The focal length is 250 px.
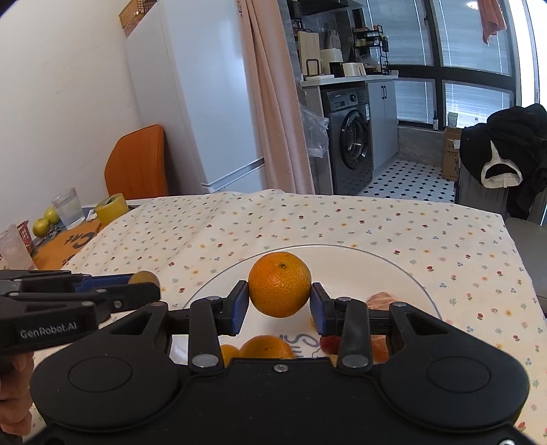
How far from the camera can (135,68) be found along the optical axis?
0.938 m

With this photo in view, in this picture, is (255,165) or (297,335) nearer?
(297,335)

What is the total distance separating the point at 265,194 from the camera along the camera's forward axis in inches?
18.06

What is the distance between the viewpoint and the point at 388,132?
83.87 inches

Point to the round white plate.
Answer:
[403, 270]

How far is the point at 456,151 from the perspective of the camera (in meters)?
1.715

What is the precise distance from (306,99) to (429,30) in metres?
1.664

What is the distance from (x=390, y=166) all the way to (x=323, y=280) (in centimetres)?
237.6

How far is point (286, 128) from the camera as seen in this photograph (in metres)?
1.143

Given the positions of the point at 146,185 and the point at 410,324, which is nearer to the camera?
the point at 410,324

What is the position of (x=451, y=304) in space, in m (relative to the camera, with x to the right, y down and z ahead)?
(0.157, 0.072, 0.188)

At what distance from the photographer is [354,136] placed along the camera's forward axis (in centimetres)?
167.6

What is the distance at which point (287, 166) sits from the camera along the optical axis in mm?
1212

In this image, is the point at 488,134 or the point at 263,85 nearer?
the point at 488,134

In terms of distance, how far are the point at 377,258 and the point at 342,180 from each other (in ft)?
5.096

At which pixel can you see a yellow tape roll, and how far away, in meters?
(110, 208), 0.470 meters

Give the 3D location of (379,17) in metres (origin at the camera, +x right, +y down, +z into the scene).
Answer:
(1.018, -2.153, 1.818)

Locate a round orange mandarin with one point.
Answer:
[279,289]

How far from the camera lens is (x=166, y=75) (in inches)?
31.75

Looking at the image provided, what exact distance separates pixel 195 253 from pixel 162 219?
0.560 ft
